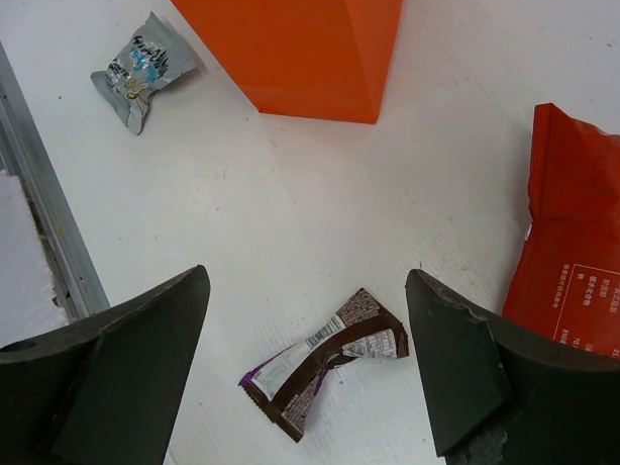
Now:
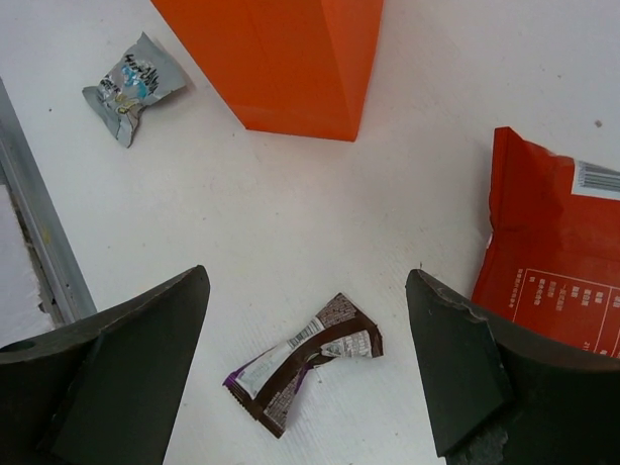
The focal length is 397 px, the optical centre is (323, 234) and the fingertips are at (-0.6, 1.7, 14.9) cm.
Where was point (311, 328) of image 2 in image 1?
[331, 326]
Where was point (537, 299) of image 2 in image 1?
[587, 299]
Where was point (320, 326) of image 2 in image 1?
[341, 324]
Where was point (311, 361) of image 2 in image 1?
[332, 361]
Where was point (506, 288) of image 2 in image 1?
[549, 286]
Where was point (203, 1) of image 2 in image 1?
out of view
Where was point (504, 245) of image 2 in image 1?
[546, 237]
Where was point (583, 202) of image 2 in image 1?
out of view
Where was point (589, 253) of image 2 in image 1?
out of view
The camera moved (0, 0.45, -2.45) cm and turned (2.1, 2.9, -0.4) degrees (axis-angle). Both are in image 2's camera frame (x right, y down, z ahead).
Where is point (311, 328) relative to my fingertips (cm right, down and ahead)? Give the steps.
In image 1: (331, 326)
Lens distortion: small, but the point shifts too little to triangulate reliably
Estimated depth ~ 31.3 cm
Right of the camera = (x - centre x) * depth / focal length = (311 - 323) * 31.3 / 397 = -0.9 cm
Down from the camera = (y - centre y) * depth / focal length = (328 - 234) * 31.3 / 397 = 7.4 cm
From the fingertips = (right, down, depth) - fingertips = (-0.9, 7.4, 31.3) - (-0.6, 1.7, 14.9) = (-0.3, 5.7, 16.4) cm
Is that point where the fingertips would close? no
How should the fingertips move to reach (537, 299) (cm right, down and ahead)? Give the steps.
In image 1: (587, 299)
Lens distortion: small
Corrected for the turn = (587, 299) rotated by (-2.1, -2.9, 0.4) degrees = (560, 313)
Disparity in x = 560 - 537 = 23 px
Pixels from centre = 560 - 323 = 237 px
Depth = (focal length * move right - pixels from centre * move ahead) / disparity = (397 * 0 - 237 * (-2.45)) / 23 = (0 - (-580.65)) / 23 = 580.65 / 23 = 25.2 cm
Right of the camera ~ 13.7 cm
Down from the camera ~ 4.2 cm
From the fingertips = (right, down, depth) - fingertips = (13.7, 4.2, 25.2) - (-0.6, 1.7, 14.9) = (14.3, 2.5, 10.3) cm
Is that point where the fingertips would close? no
